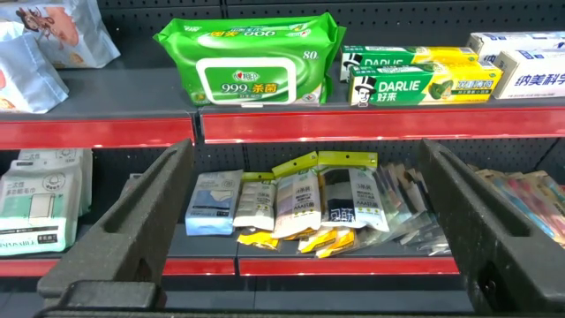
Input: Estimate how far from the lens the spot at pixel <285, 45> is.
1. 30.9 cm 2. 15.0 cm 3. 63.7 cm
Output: 1
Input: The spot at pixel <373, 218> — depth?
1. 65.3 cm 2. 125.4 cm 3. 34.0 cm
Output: 1
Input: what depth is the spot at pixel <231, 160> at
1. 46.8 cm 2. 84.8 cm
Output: 2
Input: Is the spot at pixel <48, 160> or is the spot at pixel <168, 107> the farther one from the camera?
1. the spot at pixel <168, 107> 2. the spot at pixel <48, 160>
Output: 2
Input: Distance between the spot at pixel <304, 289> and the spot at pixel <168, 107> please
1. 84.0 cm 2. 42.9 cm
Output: 1
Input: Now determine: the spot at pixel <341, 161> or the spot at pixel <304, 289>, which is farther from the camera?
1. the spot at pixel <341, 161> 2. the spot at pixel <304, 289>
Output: 2
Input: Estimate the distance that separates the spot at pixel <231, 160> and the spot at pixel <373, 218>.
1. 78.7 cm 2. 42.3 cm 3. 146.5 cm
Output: 2
